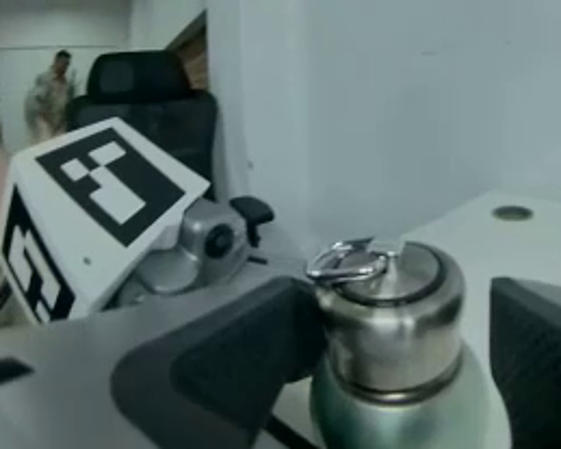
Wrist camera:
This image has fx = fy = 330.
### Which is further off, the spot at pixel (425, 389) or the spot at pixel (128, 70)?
The spot at pixel (128, 70) is further.

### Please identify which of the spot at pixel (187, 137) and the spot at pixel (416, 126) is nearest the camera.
The spot at pixel (416, 126), by the look of it.

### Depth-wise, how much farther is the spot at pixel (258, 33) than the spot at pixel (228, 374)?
The spot at pixel (258, 33) is farther by 0.85 m.

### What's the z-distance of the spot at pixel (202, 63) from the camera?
Its depth is about 1.95 m.

